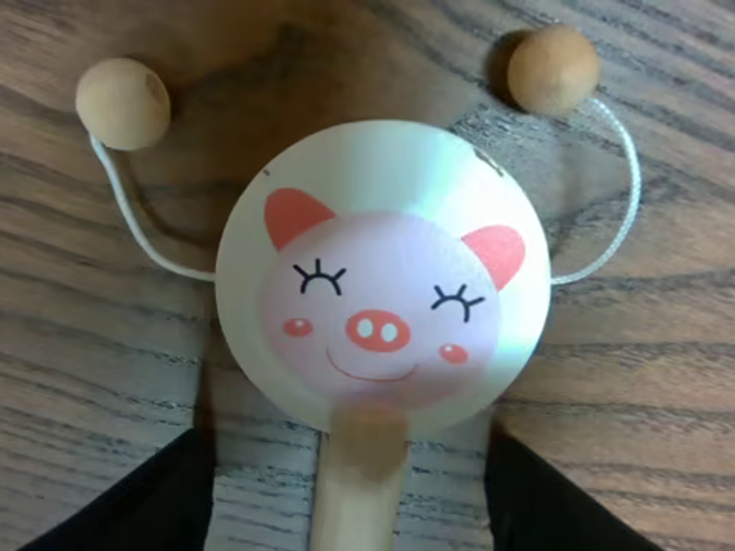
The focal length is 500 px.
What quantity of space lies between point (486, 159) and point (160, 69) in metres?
0.05

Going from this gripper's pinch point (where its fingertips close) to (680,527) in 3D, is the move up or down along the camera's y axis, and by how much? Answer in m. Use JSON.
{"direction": "down", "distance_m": 0.020}

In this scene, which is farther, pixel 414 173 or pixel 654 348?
pixel 654 348

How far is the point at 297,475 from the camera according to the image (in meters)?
0.10

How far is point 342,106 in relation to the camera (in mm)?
79

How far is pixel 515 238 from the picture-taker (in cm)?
7.4

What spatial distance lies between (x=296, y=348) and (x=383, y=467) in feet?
0.08

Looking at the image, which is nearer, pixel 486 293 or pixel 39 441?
pixel 486 293

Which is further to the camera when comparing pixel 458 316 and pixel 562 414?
pixel 562 414

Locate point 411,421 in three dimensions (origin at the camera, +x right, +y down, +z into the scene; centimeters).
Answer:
(0.7, 2.4, 8.2)

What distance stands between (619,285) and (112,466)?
106 millimetres

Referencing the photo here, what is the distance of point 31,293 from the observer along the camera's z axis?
8.9 centimetres

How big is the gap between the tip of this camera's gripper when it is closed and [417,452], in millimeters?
15

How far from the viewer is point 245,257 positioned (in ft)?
0.25

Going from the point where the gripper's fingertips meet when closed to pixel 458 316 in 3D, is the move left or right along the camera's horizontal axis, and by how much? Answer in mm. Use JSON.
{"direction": "right", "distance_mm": 17}

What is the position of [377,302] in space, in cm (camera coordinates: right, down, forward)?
(0.1, 0.4, 7.7)

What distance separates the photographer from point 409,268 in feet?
0.25

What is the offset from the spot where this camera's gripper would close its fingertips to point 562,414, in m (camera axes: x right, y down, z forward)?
(0.042, -0.007, 0.003)

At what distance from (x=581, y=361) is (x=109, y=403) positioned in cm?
9.2

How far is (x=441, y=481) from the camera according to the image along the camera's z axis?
10.3 centimetres

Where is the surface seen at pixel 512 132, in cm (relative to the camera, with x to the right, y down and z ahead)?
(2.3, -2.3, 8.0)

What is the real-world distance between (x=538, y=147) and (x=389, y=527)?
0.07m

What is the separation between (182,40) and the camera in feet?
0.25

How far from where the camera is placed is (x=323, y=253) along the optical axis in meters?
0.07

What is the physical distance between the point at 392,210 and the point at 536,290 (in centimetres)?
2.5
